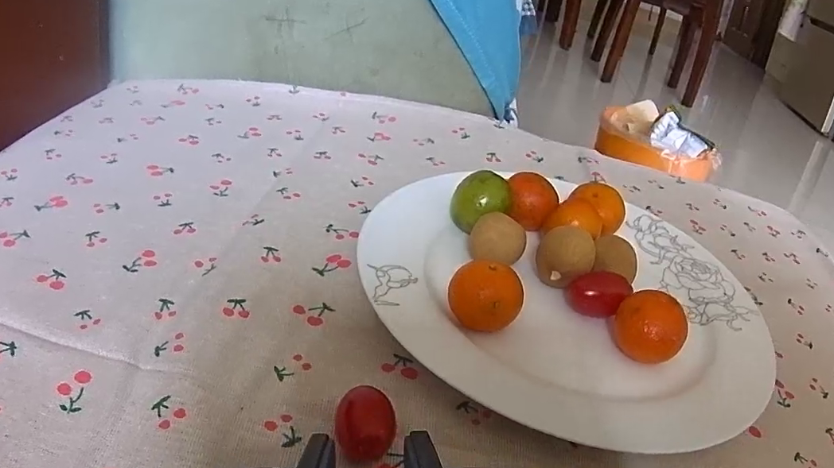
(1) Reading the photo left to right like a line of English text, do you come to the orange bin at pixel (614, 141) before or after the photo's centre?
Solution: After
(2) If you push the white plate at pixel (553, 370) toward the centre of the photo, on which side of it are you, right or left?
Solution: Right
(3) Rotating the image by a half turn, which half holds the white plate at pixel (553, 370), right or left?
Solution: Left
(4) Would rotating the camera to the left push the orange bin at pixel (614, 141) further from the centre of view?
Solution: Yes
